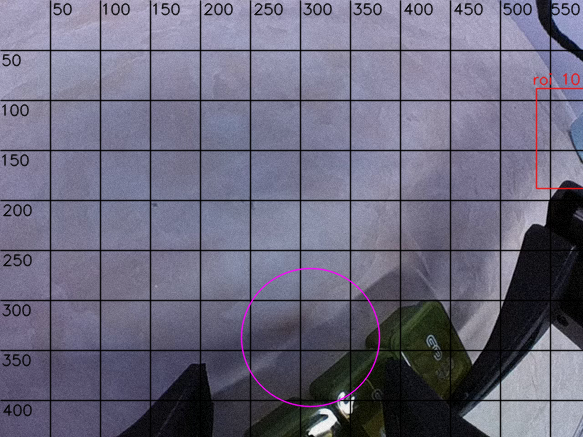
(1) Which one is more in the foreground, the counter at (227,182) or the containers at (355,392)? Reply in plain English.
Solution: The closer one is the containers.
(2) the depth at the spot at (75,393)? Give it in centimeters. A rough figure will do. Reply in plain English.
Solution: 8 centimeters or so.
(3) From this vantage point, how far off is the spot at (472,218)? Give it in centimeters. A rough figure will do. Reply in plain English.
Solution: It's about 17 centimeters away.
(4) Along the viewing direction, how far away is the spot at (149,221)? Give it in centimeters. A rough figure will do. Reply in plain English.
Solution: The spot at (149,221) sits about 11 centimeters away.
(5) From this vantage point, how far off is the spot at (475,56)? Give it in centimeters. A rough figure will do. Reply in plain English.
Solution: Roughly 24 centimeters from the viewpoint.
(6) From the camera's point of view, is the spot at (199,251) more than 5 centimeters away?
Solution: yes
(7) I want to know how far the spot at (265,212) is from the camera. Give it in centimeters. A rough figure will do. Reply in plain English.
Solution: It's about 12 centimeters away.
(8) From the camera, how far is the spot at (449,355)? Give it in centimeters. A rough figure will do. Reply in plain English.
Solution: Around 10 centimeters.
